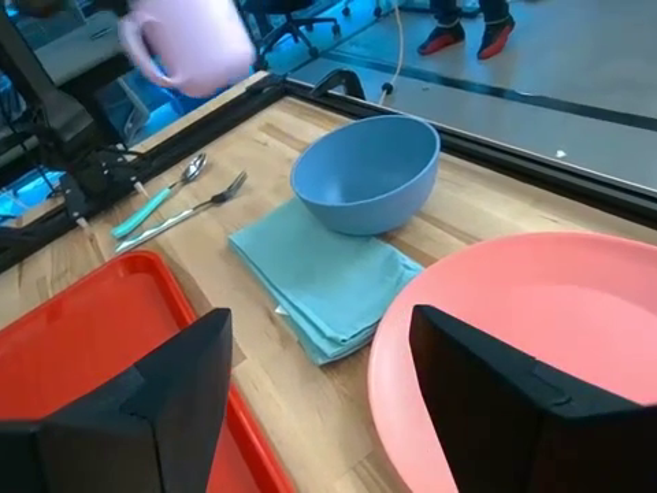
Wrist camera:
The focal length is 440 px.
Prompt: To get my fingers lined up with the blue bowl at pixel [367, 170], which way and how far do I move sideways? Measure in inches.
Response: 3.5 in right

Prompt: To get my fingers lined up with the pink mug at pixel [211, 66], which way and how far do I move sideways? Measure in inches.
Response: 2.8 in left

Prompt: To get my fingers lined up with the napkin at pixel [333, 275], which way and how far do I move sideways? Measure in inches.
Response: 1.6 in right

Prompt: To get my fingers lined up with the tray at pixel [117, 314], which way and how far do I move sideways? Measure in inches.
Response: 7.8 in left

Prompt: Going 20 in along the direction the fingers point: short of the napkin at pixel [333, 275] still? (Y/N)
Response: N

Prompt: up or down in the cam view to aim at the pink mug at pixel [211, 66]
Response: Up

Prompt: fingertips to the blue bowl at pixel [367, 170], forward component along the gripper's axis only? Measure in inches.
Response: About 15.9 in

Prompt: Would a 20 in advance of the TCP along its approach vector fall short of the tray at pixel [117, 314]? (Y/N)
Response: N

